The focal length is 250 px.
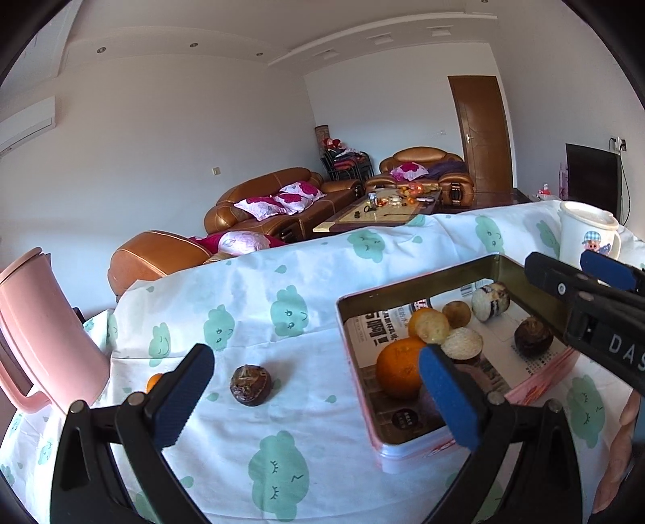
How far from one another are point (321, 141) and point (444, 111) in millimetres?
2334

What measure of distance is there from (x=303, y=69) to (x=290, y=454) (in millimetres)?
5161

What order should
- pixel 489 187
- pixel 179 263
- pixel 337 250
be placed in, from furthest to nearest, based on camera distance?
pixel 489 187 → pixel 179 263 → pixel 337 250

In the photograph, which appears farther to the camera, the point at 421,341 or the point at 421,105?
the point at 421,105

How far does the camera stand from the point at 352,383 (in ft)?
0.64

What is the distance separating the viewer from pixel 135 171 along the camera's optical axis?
174.6cm

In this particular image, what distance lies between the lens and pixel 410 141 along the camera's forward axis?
354.6 centimetres

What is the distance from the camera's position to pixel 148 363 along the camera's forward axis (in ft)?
0.84

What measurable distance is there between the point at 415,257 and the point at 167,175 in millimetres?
2619

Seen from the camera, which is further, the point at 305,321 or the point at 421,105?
the point at 421,105

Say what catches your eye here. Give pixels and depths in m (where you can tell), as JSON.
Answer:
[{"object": "dark wrinkled fruit", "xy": [250, 384], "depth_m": 0.189}, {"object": "pink jug", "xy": [44, 334]}, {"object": "cloud-patterned tablecloth", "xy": [250, 290], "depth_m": 0.300}]

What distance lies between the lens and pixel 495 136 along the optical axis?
2.78m

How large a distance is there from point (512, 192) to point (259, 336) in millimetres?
4731

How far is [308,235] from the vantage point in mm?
2451

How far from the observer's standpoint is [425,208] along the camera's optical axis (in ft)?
5.37

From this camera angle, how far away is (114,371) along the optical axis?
0.767 feet

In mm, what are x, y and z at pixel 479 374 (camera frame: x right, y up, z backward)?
(129, -78, -151)

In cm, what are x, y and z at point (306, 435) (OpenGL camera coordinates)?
(-0.6, -11.9, -15.6)
